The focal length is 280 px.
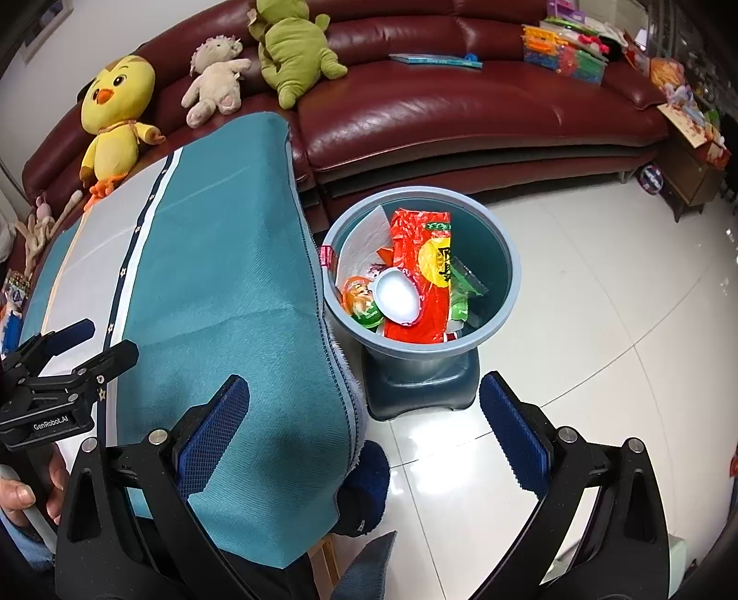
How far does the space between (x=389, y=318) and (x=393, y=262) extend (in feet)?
0.253

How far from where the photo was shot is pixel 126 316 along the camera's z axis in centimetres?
25.6

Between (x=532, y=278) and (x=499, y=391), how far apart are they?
0.802 meters

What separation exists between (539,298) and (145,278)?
2.932ft

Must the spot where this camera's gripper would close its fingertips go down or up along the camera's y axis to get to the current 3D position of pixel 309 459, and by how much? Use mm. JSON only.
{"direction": "down", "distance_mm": 86}

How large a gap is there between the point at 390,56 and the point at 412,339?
1.038 m

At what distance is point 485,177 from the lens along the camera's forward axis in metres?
0.720

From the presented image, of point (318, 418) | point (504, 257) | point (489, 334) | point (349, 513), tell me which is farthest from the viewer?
point (349, 513)

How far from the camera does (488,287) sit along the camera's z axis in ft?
1.136

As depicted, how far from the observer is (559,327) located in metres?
0.656

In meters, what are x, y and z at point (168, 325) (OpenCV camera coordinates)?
(-0.199, 0.028, 0.237)

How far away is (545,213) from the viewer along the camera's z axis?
0.859 meters

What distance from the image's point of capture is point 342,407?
222mm

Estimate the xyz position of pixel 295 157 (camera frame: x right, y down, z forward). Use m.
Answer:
(-0.147, -0.300, 0.541)

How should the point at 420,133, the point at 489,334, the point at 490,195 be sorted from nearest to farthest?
the point at 489,334 < the point at 420,133 < the point at 490,195

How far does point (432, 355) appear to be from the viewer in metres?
0.257

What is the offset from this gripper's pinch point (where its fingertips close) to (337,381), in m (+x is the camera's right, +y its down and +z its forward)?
(-0.024, 0.035, 0.107)

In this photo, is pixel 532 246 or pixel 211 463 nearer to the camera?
pixel 211 463

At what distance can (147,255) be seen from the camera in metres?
0.302

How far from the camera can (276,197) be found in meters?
0.316

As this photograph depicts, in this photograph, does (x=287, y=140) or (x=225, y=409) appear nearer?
(x=225, y=409)

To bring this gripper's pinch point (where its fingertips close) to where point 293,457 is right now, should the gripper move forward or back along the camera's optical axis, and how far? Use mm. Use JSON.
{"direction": "forward", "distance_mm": 53}

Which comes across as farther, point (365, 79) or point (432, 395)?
point (365, 79)

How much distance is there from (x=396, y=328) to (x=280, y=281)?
143 millimetres

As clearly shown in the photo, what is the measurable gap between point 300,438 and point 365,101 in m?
0.684

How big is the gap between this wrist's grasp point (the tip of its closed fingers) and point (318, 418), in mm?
102

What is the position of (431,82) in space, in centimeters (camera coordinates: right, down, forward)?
(17.9, -58.0, 58.7)
